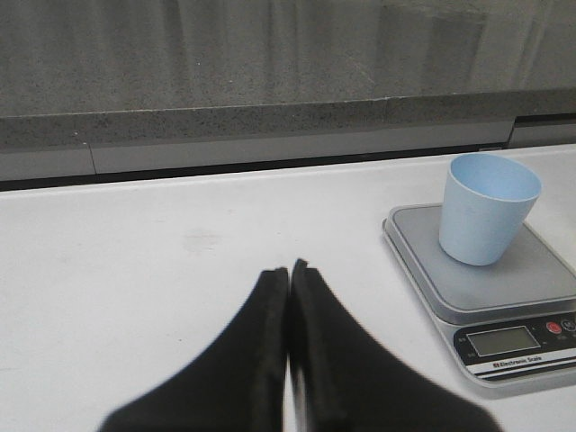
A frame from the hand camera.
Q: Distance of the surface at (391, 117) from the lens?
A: 574 mm.
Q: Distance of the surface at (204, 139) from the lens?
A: 558 mm.
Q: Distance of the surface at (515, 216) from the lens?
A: 361 mm.
